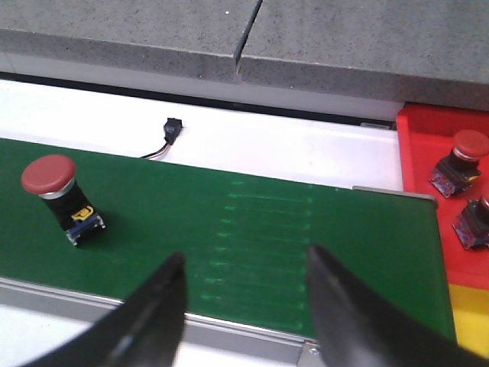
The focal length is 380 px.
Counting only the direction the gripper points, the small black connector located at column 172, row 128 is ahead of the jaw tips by 0.404 m.
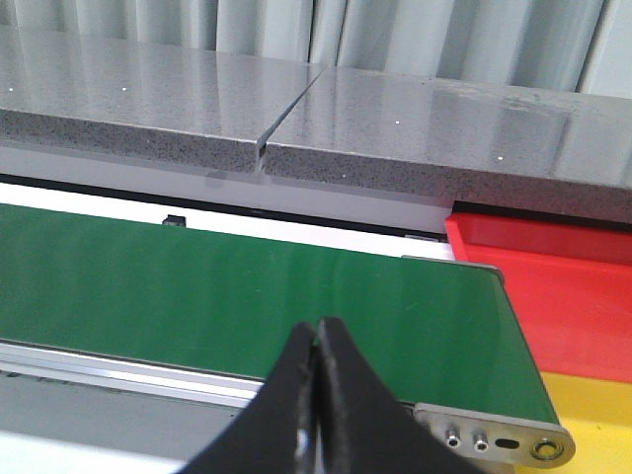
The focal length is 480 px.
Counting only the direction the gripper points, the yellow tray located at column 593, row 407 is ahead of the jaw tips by 0.174 m.
